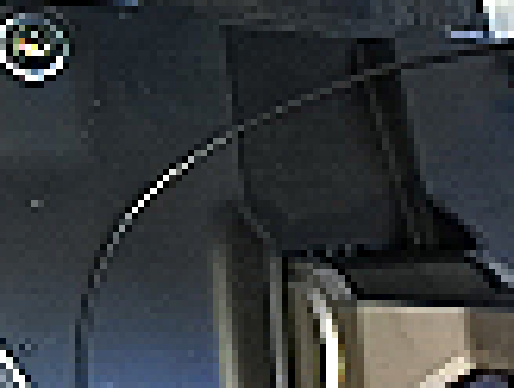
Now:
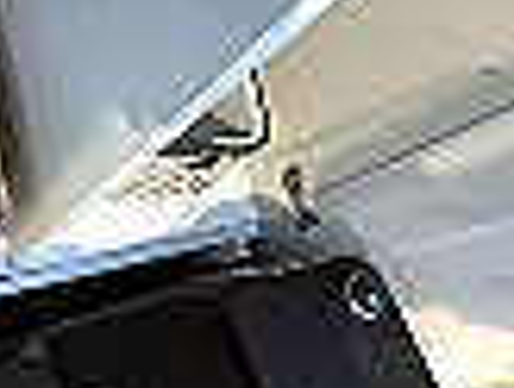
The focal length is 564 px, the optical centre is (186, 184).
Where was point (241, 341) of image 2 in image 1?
[397, 74]
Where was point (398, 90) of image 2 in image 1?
out of view
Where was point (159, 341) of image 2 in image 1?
[315, 60]
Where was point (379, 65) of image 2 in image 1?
out of view
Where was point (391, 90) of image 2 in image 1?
out of view
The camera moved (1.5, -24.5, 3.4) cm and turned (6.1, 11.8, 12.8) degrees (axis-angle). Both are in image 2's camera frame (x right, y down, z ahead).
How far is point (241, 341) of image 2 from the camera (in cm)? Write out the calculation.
In image 1: (397, 74)
Lens distortion: small
Corrected for the turn = (397, 74) rotated by (-6.1, -11.8, -12.8) degrees = (250, 110)
Parallax in y = 110 - 341 = -231 px
Pixels from centre = 110 - 184 = -74 px
Depth = (focal length * move down - pixels from centre * move ahead) / parallax = (564 * (-24.5) - (-74) * 3.4) / (-231) = (-13818 - (-251.6)) / (-231) = -13566.4 / (-231) = 58.7 cm
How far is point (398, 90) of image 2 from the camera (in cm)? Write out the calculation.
In image 1: out of view, so can't triangulate
Depth ~ 64.8 cm
